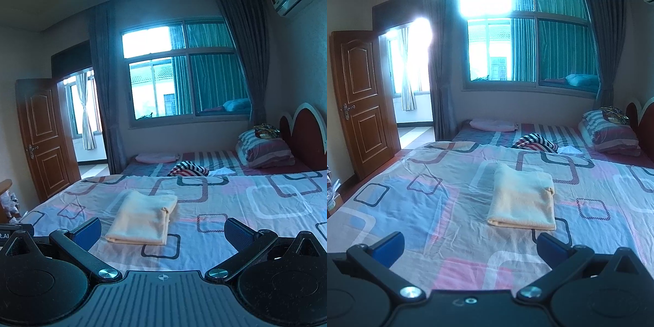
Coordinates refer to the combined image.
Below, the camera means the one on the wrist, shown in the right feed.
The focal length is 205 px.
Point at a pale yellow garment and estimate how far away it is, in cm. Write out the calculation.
Position in the image: (523, 199)
Endpoints: (492, 193), (553, 203)
Size in the image = √((553 − 492)² + (203 − 193)²) = 62 px
Actual size ≈ 17.6 cm
Depth = focal length × actual size ÷ size in the image = 205 × 17.6 ÷ 62 = 58.2 cm
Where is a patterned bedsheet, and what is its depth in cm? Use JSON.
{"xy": [427, 218], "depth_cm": 53.7}
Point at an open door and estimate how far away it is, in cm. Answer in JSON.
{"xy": [363, 104], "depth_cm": 211.7}
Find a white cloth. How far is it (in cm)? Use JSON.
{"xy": [570, 149], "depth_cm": 148.6}
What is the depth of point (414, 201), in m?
0.600
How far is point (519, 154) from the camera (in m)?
0.891
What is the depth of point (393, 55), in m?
3.504
